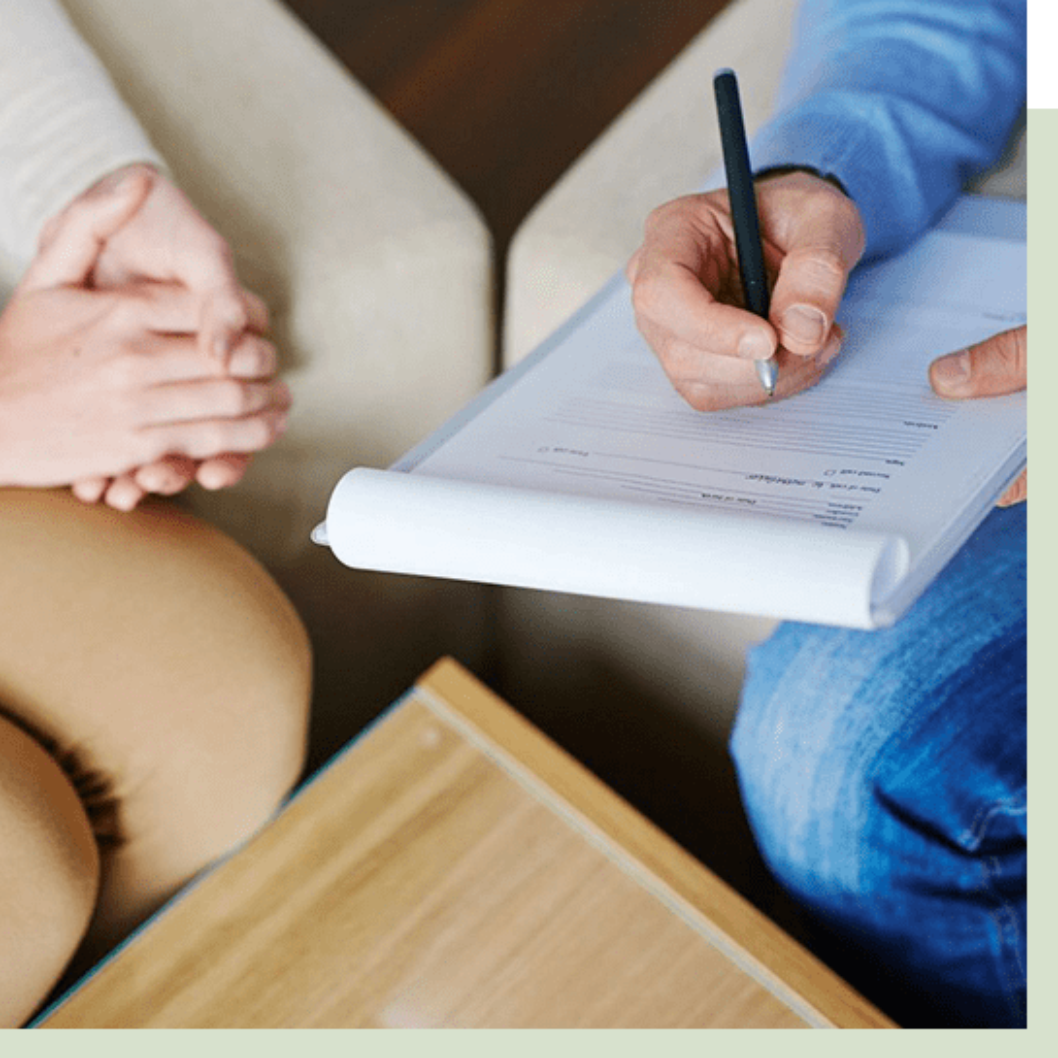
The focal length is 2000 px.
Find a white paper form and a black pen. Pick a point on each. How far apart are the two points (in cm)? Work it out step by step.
White paper form: at (719, 470), depth: about 73.0 cm
Black pen: at (742, 210), depth: about 76.9 cm
Difference in the image plane: about 10.2 cm
Depth difference = 76.9 - 73.0 = 3.9 cm
Total distance = sqrt(difference in the image plane^2 + depth difference^2) = sqrt(10.2^2 + 3.9^2) = 10.9 cm
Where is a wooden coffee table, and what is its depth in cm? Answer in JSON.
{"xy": [461, 905], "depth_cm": 87.4}
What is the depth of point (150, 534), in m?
0.92
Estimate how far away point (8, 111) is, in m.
0.99
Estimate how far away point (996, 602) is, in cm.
85.9
